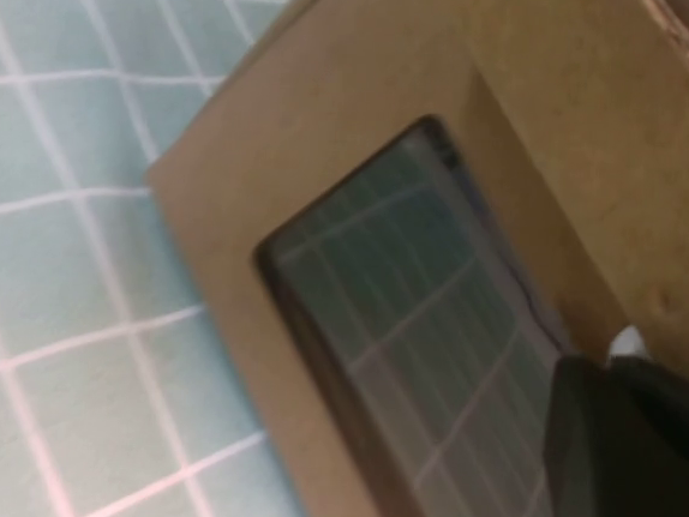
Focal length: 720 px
more distant of pixel (112, 331) / pixel (129, 154): pixel (129, 154)
pixel (605, 472) ↔ pixel (197, 256) distance: 6.7 in
pixel (605, 472) distance to camera: 2.9 in
pixel (227, 392) range from camera: 9.2 in
pixel (197, 256) observed depth: 8.9 in
